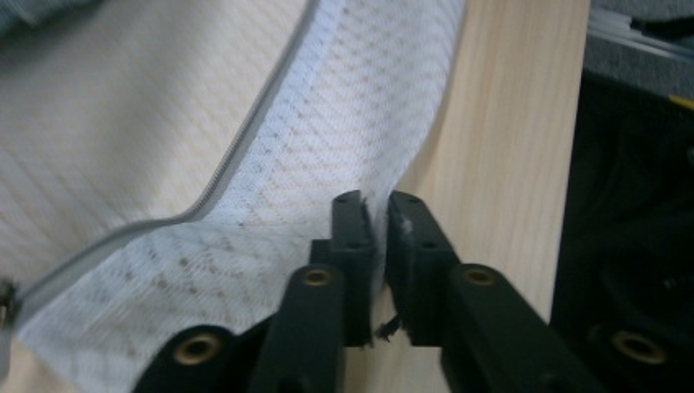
Q: Which of the point at (63,49) and the point at (511,323) is at the greater distance from the camera?
A: That would be the point at (63,49).
Q: distance camera the point at (305,248)
A: Maybe 9.5 centimeters.
Q: Tell me which of the point at (488,95) and the point at (617,216) sits nearer to the lens.
A: The point at (488,95), it seems.
Q: Could you work out the distance between the point at (488,95) and the point at (63,49)?
A: ~16.3 centimeters
Q: Is distance camera to the point at (410,117) smaller than 9.1 centimeters?
A: no
